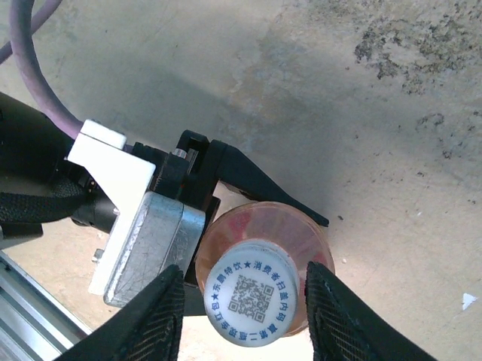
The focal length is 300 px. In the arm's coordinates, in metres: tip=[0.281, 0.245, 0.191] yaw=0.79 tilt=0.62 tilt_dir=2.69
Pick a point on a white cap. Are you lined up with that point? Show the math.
White cap: at (251, 289)
Going straight down, the gripper lands at: (245, 279)
Error right in the picture ≈ 0.002 m
Error up in the picture ≈ -0.002 m
Picture right, in the arm's axes = (cos(yaw), sin(yaw)) = (cos(0.79), sin(0.79)) = (0.704, 0.710)
Picture up, in the arm's axes = (-sin(yaw), cos(yaw)) = (-0.710, 0.704)
Move = error right * picture right + error up * picture up = 0.002 * (0.704, 0.710) + (-0.002) * (-0.710, 0.704) = (0.003, 0.000) m
Target = tip + move = (0.281, 0.245) + (0.003, 0.000) = (0.284, 0.245) m
Distance to move = sqrt(0.003^2 + 0.000^2) = 0.003 m
Lined up (within 0.02 m)? 0.003 < 0.02, so yes
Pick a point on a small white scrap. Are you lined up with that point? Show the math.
Small white scrap: at (468, 298)
Going straight down, the gripper lands at: (245, 279)
Error right in the picture ≈ 0.140 m
Error up in the picture ≈ -0.051 m
Picture right, in the arm's axes = (cos(yaw), sin(yaw)) = (cos(0.79), sin(0.79)) = (0.704, 0.710)
Picture up, in the arm's axes = (-sin(yaw), cos(yaw)) = (-0.710, 0.704)
Move = error right * picture right + error up * picture up = 0.140 * (0.704, 0.710) + (-0.051) * (-0.710, 0.704) = (0.135, 0.063) m
Target = tip + move = (0.281, 0.245) + (0.135, 0.063) = (0.416, 0.308) m
Distance to move = sqrt(0.135^2 + 0.063^2) = 0.149 m
Lined up (within 0.02 m)? 0.149 >= 0.02, so no
